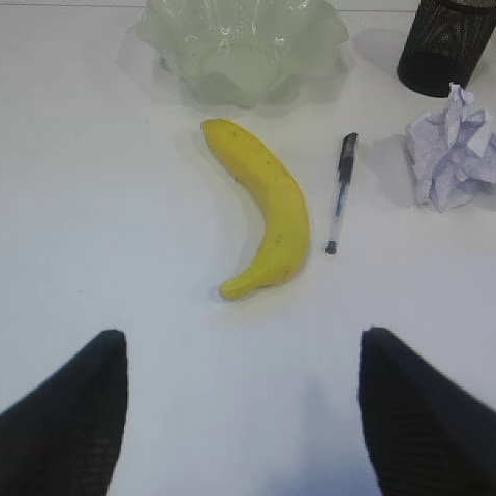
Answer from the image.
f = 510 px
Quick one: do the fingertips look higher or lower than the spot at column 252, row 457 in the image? The fingertips are higher in the image.
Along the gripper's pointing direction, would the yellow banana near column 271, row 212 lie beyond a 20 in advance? no
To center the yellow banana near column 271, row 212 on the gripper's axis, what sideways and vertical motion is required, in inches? You'd move 1.0 in right and 2.4 in down.
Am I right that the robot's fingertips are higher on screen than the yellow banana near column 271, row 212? No.
